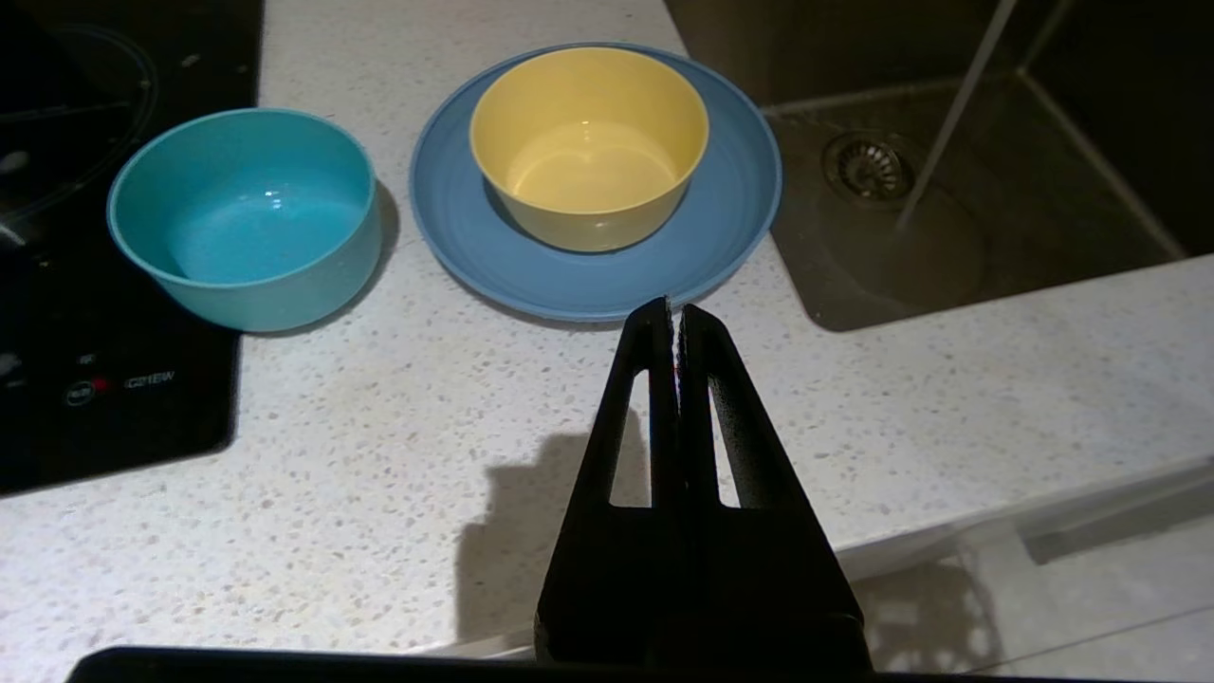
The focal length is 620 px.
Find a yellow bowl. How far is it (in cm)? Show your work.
Location: (588, 142)
Edge pixels: (535, 237), (631, 50)
Size in pixels = sqrt((631 - 535)^2 + (237 - 50)^2) = 210 px
Actual size ≈ 12.3 cm
Distance = focal length * actual size / size in pixels = 620 * 12.3 / 210 = 36.3 cm
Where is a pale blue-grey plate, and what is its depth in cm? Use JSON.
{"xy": [730, 218], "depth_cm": 34.9}
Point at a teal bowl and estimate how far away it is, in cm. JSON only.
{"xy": [248, 213], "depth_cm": 34.7}
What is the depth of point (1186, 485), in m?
0.34
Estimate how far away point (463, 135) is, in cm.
37.1
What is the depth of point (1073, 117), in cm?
67.7
